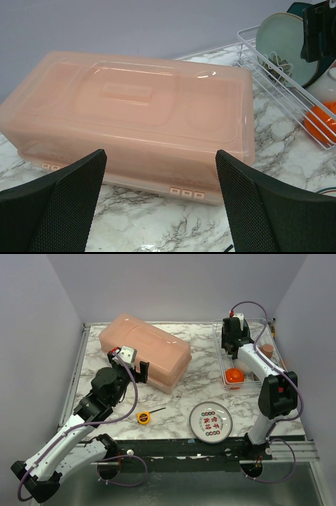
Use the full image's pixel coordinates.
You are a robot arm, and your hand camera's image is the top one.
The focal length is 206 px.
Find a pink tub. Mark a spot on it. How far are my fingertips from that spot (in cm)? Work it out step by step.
Where the fingertips would meet: pixel (160, 154), depth ≈ 14.9 cm
Pink tub: pixel (142, 116), depth ≈ 30.9 cm
Forward = object depth − fingertip depth = 30.9 − 14.9 = 16.0 cm
Right of the fingertips ≈ -3.4 cm
Down from the fingertips ≈ -3.7 cm
Straight-line distance = √(forward² + right² + down²) = √(16.0² + (-3.4)² + (-3.7)²) = 16.8 cm
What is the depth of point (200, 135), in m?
0.282
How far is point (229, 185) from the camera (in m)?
0.119
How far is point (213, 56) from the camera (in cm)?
72.4
